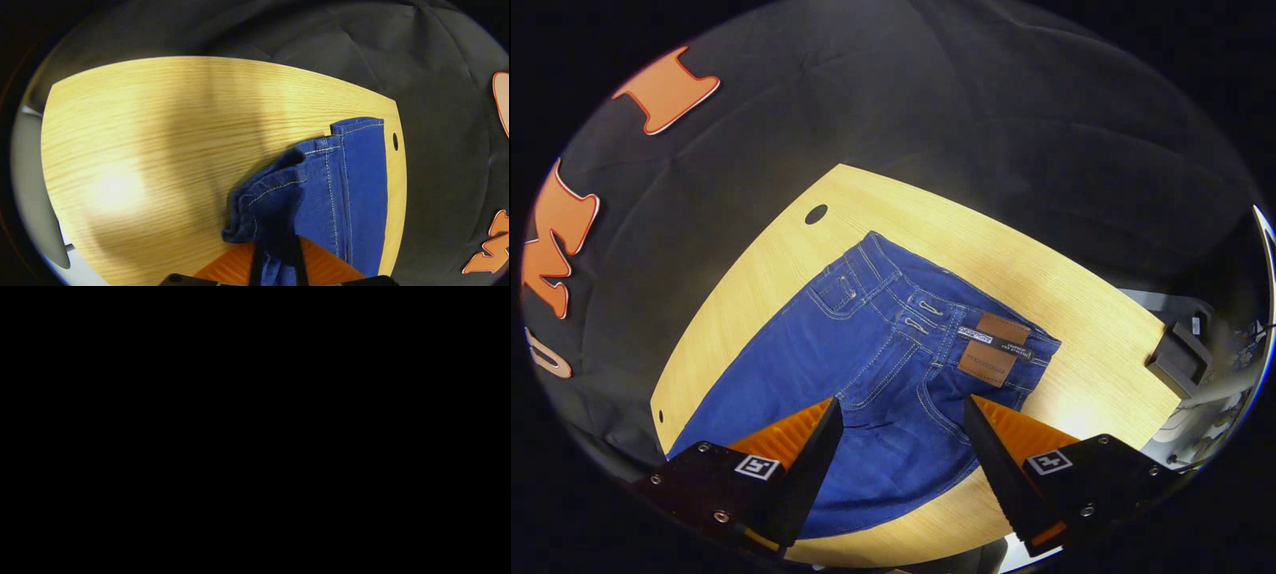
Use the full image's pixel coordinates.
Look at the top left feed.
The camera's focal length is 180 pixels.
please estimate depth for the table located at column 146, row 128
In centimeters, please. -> 10.9cm
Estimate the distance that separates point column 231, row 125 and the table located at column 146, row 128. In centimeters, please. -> 6.8cm
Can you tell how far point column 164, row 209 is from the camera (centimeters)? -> 10.6cm
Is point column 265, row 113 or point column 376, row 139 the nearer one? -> Point column 265, row 113
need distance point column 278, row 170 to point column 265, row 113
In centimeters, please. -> 6.2cm
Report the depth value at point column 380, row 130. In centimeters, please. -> 30.4cm
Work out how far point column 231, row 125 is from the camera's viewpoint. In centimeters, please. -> 14.5cm
